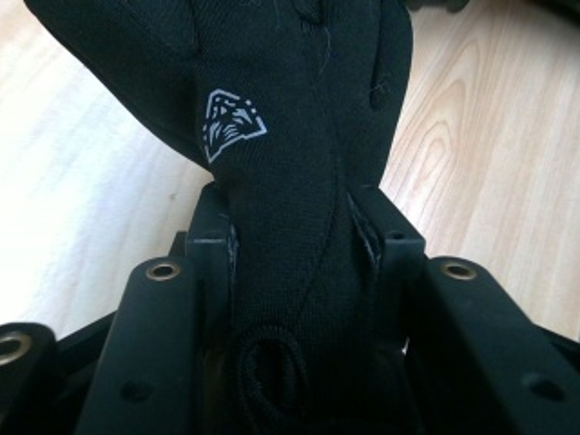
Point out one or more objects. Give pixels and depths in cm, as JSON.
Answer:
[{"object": "black glove", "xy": [285, 171], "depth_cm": 8.8}]

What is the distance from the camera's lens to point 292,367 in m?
0.079

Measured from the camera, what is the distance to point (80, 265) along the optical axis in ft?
0.586

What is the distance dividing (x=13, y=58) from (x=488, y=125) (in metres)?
0.286

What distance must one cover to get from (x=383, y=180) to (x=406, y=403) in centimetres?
16.5

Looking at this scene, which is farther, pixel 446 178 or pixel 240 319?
pixel 446 178

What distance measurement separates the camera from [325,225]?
0.281 feet

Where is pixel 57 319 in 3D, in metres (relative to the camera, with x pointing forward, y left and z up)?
(0.170, 0.105, -0.046)

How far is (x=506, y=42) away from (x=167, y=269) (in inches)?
12.31

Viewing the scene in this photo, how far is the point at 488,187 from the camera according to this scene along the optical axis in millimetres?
250

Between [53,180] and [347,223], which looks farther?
[53,180]

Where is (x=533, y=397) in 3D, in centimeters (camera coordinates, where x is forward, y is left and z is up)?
(5.2, -3.1, -2.3)

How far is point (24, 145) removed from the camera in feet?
0.617

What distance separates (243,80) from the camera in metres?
0.092

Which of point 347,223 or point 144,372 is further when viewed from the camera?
point 347,223

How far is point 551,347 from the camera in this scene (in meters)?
0.061

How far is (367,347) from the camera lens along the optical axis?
0.085m

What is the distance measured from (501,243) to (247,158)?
20.3 centimetres
